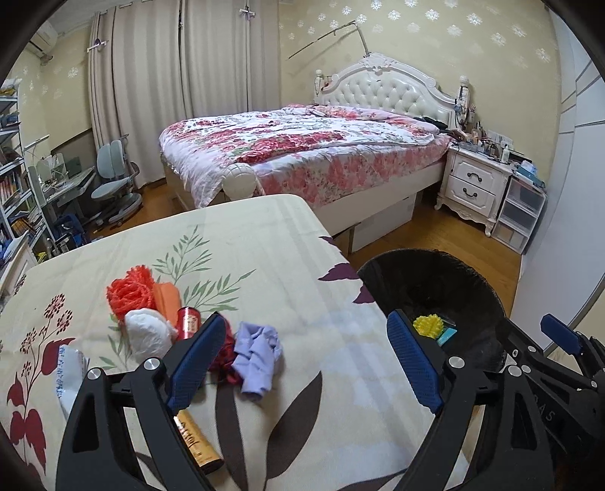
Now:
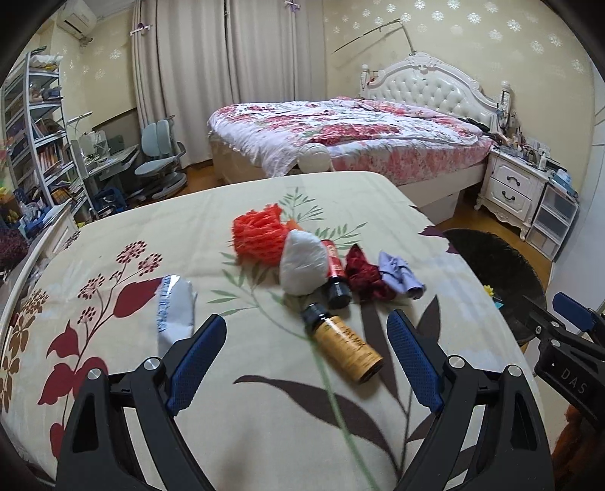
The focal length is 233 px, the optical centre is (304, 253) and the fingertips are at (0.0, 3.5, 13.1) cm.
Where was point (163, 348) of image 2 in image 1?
[64, 411]
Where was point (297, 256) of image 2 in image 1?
[134, 341]
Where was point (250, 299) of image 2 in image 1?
[123, 369]
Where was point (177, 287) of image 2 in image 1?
[68, 357]
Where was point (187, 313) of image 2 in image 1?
[78, 381]
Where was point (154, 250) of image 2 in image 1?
[68, 306]
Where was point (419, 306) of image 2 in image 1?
[288, 392]
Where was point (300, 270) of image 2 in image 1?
[139, 355]
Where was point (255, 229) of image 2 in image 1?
[117, 300]
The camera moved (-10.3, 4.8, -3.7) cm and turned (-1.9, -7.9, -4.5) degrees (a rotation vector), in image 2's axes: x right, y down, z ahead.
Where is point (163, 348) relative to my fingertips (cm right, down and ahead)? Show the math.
Same point in image 1: (64, 411)
Lens distortion: too large to triangulate
Depth ≈ 15.0 cm
Right of the camera ≈ -11.2 cm
Down from the camera ≈ 7.6 cm
Offset = (right, down, depth) - fingertips = (-11.2, 7.6, 15.0) - (0.0, 3.5, 13.1) = (-11.2, 4.1, 1.9) cm
Between the fingers? no
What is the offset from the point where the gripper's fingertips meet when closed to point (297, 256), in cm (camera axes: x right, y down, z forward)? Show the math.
Same point in image 1: (134, 341)
Lens distortion: too large to triangulate
Depth ≈ 18.0 cm
Right of the camera = (x - centre x) * depth / focal length = (297 - 304) * 18.0 / 233 = -0.5 cm
Down from the camera = (y - centre y) * depth / focal length = (256 - 253) * 18.0 / 233 = 0.2 cm
Offset = (right, down, depth) - fingertips = (-0.5, 0.2, 18.0) - (0.0, 3.5, 13.1) = (-0.5, -3.3, 4.9) cm
Between the fingers? no
